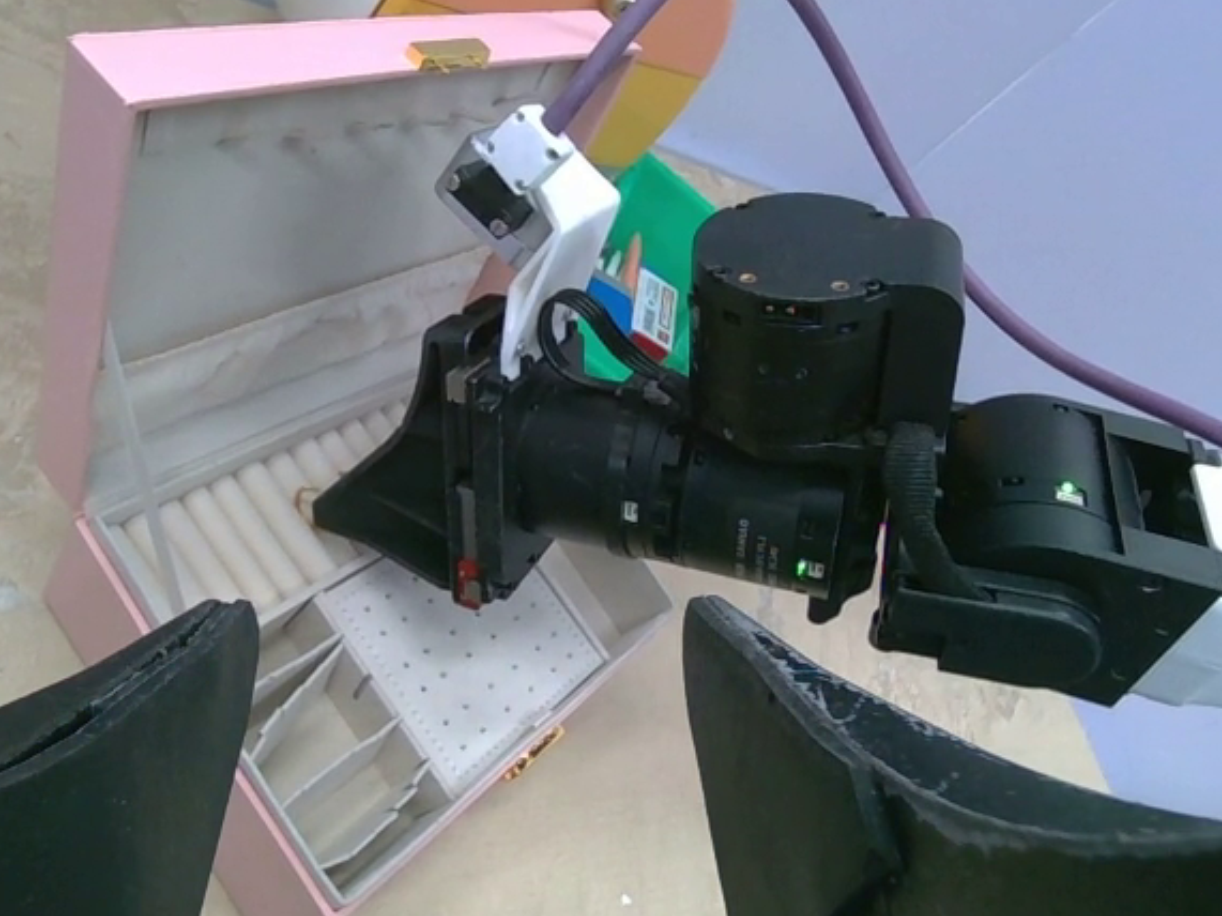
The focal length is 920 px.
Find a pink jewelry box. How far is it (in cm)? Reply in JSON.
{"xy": [264, 251], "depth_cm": 32.2}
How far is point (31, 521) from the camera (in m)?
0.396
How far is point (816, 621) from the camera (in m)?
0.300
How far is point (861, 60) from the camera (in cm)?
85.0
